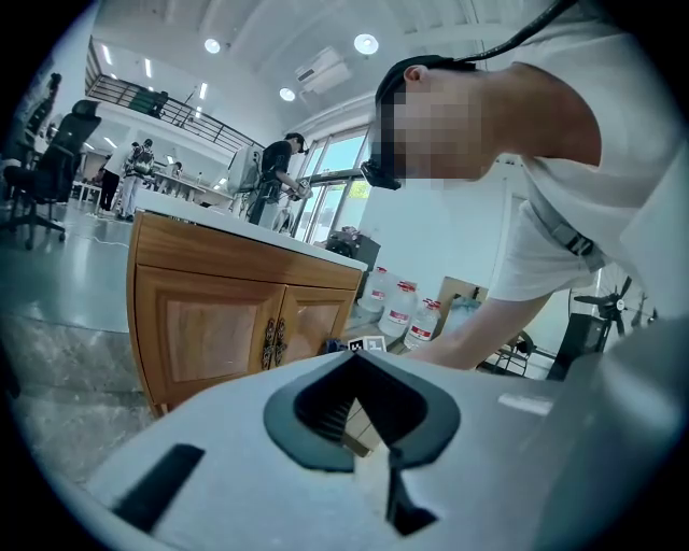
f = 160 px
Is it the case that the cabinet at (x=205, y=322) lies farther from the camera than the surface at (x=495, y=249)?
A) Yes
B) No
B
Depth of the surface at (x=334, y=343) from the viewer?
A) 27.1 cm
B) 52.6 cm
B
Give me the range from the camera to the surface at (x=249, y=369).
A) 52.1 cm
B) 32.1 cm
B
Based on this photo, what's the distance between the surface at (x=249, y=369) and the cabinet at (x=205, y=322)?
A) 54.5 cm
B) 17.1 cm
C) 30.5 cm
B
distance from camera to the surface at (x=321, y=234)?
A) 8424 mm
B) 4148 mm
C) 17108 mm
B
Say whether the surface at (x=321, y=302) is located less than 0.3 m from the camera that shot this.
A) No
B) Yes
A
